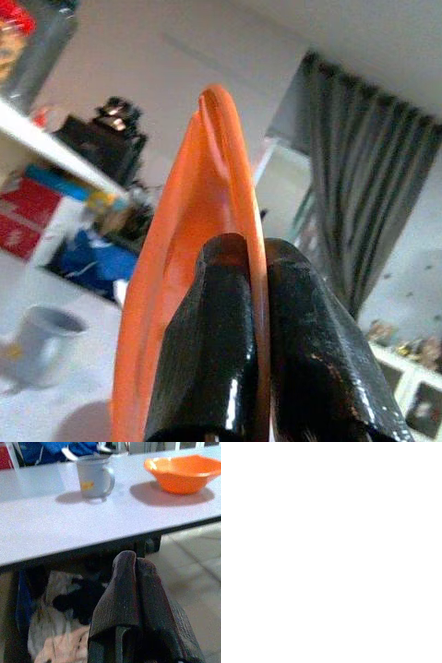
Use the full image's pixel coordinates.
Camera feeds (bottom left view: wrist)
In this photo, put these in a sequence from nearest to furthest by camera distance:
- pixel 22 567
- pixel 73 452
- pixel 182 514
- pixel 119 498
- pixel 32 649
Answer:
1. pixel 22 567
2. pixel 182 514
3. pixel 119 498
4. pixel 32 649
5. pixel 73 452

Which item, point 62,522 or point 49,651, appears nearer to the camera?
point 62,522

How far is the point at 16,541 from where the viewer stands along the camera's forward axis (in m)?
0.282

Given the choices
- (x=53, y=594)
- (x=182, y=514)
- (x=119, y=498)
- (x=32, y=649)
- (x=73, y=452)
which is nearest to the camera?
(x=182, y=514)

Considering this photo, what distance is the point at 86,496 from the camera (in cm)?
41.2

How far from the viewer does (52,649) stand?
576 mm

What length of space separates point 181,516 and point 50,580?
0.616m

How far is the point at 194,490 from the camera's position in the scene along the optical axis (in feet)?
1.280

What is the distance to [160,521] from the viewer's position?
301mm

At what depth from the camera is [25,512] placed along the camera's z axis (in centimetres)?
36.6

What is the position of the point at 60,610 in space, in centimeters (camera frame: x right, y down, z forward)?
(-17.5, 20.5, 66.3)

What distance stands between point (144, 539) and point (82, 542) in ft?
0.323

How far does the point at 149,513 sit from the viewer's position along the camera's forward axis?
13.00 inches

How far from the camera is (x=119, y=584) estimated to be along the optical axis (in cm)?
6.9

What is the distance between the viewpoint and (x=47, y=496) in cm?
43.1

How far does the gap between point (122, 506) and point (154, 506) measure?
6.2 cm

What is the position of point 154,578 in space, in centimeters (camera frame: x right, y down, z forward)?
(1.7, 1.0, 7.3)

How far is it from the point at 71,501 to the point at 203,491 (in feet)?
0.955

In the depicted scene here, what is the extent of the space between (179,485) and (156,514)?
11.3 centimetres

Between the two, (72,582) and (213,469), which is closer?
(213,469)

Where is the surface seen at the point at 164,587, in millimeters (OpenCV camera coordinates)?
(21, 13, 70)

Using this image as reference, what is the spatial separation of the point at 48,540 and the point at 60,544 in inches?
0.95
